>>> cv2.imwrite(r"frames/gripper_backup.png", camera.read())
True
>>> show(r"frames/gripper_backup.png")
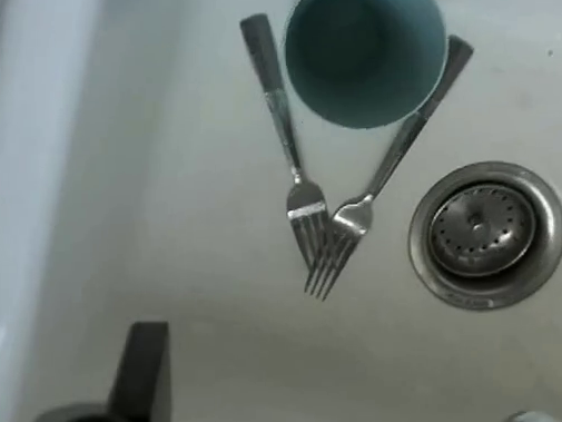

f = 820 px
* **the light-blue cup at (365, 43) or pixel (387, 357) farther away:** Pixel (387, 357).
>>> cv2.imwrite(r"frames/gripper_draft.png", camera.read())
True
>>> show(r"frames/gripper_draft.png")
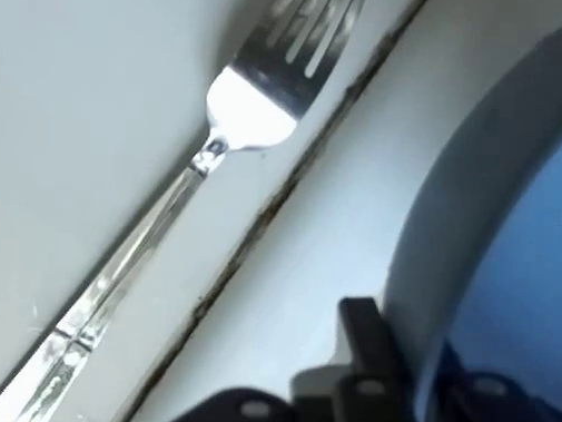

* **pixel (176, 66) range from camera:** 23.0 cm.
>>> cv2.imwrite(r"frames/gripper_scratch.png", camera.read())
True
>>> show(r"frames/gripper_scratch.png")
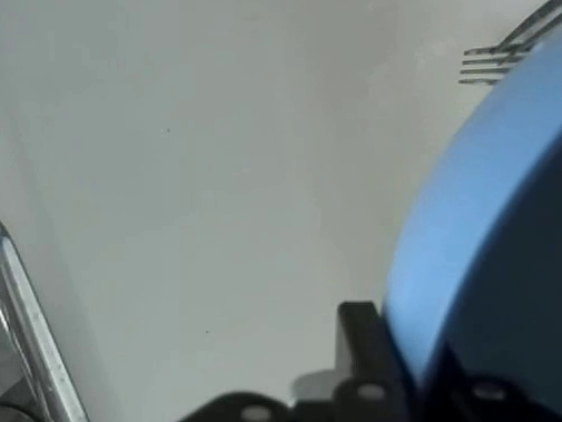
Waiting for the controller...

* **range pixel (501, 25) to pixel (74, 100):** 20.7 cm.
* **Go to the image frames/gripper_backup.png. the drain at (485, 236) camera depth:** 62.5 cm.
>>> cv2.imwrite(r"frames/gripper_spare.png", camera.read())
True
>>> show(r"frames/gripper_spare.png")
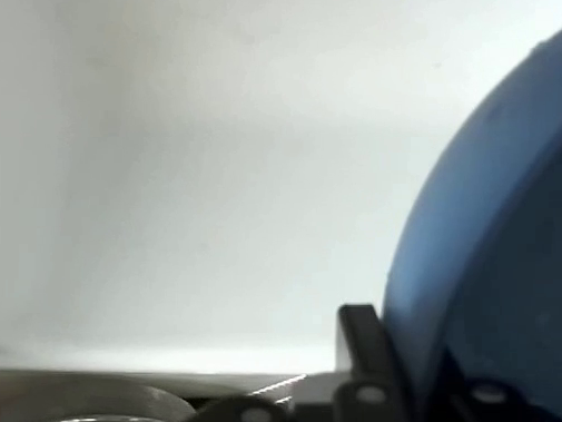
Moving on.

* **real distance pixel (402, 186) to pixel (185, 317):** 18.0 cm.
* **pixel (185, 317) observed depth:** 56.1 cm.
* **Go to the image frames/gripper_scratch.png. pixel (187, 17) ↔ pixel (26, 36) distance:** 9.0 cm.
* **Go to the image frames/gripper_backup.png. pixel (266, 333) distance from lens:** 61.0 cm.
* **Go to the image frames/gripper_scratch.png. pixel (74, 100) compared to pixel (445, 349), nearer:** Pixel (445, 349).
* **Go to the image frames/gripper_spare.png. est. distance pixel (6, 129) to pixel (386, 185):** 26.2 cm.
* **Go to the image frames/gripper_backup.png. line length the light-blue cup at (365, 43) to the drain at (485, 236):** 18.1 cm.
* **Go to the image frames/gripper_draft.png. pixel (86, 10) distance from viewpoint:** 22.0 cm.
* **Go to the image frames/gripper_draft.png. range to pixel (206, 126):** 23.7 cm.
